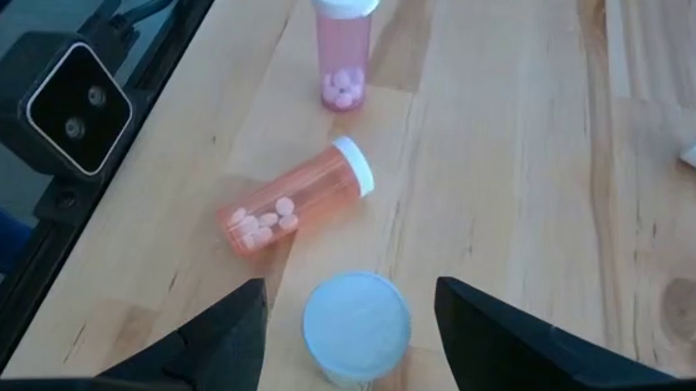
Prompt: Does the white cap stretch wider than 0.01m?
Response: Yes.

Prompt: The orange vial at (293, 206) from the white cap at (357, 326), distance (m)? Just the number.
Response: 0.08

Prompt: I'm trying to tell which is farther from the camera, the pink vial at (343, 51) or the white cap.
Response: pink vial

